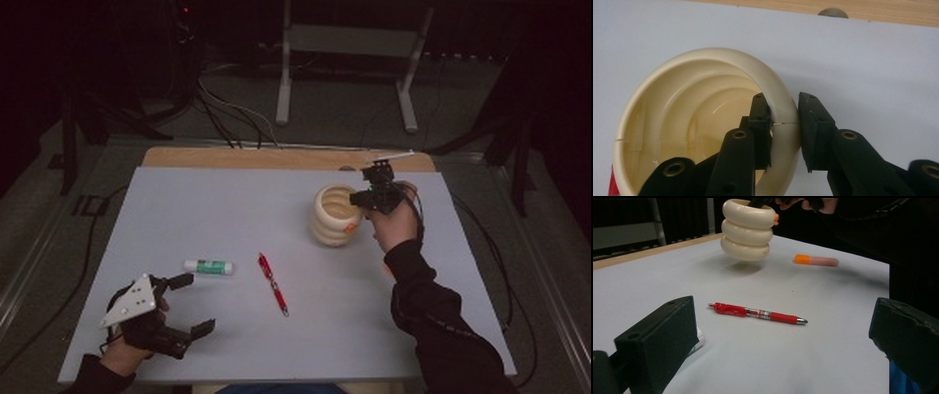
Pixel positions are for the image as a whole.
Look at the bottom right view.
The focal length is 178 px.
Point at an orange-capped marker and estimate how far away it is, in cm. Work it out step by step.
Location: (816, 260)
Opposite edges: (794, 259), (838, 261)
Apparent size = √((838 - 794)² + (261 - 259)²) = 44 px
Actual size ≈ 11.8 cm
Distance from the camera = focal length × actual size / apparent size = 178 × 11.8 / 44 = 47.7 cm
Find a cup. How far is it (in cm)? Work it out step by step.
Location: (749, 230)
Opposite edges: (722, 224), (772, 237)
Apparent size = √((772 - 722)² + (237 - 224)²) = 52 px
Actual size ≈ 9.8 cm
Distance from the camera = focal length × actual size / apparent size = 178 × 9.8 / 52 = 33.5 cm
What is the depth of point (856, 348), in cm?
23.1
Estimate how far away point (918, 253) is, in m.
0.340
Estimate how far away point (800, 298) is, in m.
0.320
